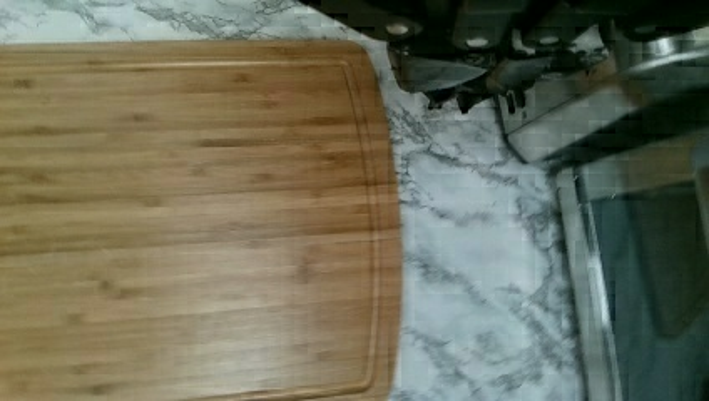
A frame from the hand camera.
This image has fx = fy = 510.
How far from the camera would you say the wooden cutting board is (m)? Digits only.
0.387
